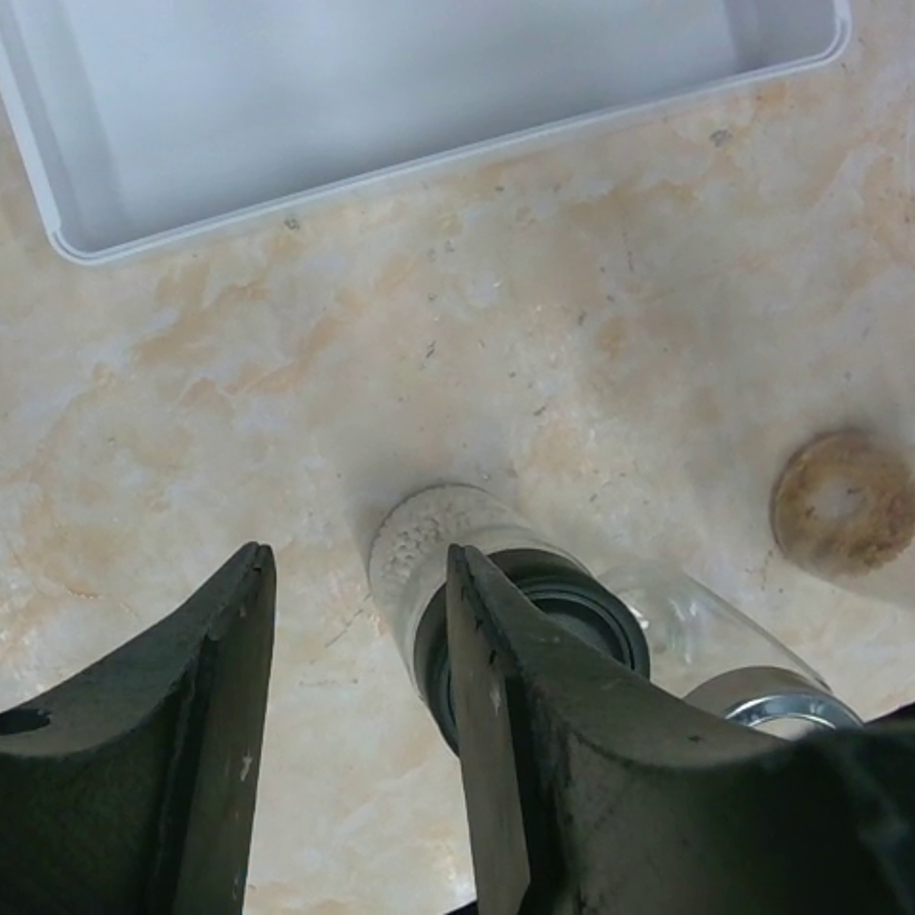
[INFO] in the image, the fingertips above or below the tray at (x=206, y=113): below
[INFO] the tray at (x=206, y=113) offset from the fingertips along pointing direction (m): 0.19
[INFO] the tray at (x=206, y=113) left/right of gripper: left
